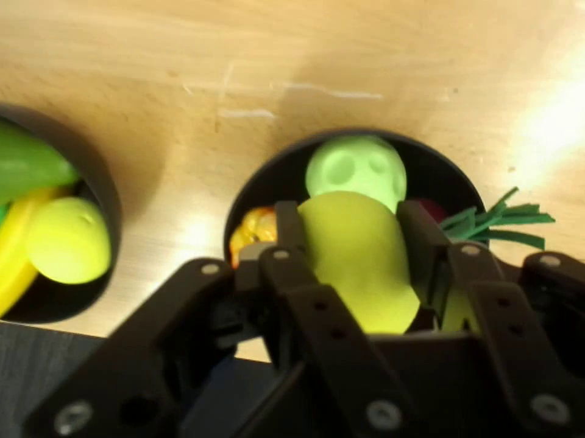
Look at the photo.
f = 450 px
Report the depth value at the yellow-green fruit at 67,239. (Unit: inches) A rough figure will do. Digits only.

12

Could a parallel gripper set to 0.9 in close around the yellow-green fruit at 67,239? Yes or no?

No

